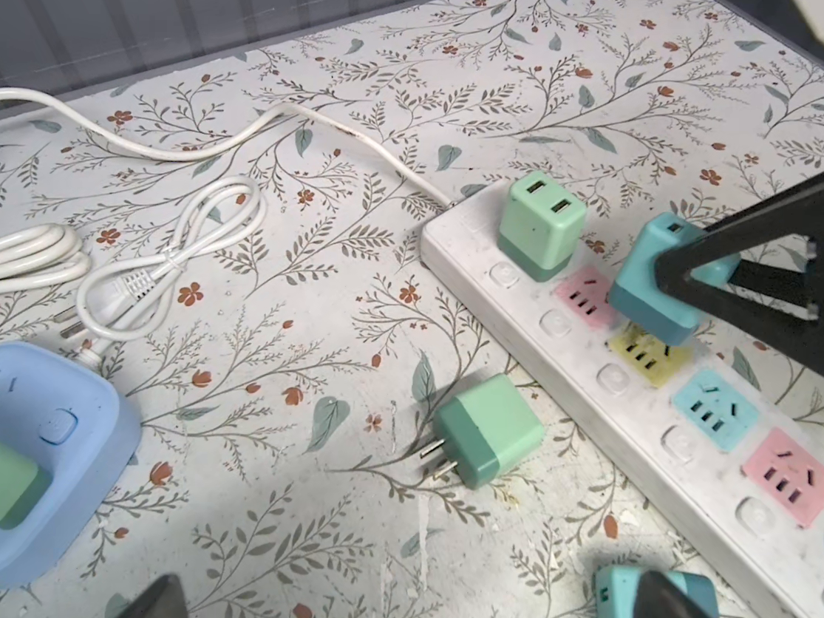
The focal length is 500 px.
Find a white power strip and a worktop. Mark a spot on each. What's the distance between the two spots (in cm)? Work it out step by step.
White power strip: pixel (789, 559), depth ≈ 22.2 cm
Worktop: pixel (543, 66), depth ≈ 47.1 cm
Difference across the image ≈ 32.5 cm
Depth difference = 47.1 - 22.2 = 24.9 cm
Total distance = √(difference across the image² + depth difference²) = √(32.5² + 24.9²) = 40.9 cm
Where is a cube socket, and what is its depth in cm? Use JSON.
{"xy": [81, 488], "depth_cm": 23.8}
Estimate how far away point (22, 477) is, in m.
0.213
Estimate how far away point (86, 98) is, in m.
0.429
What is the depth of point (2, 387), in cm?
25.6
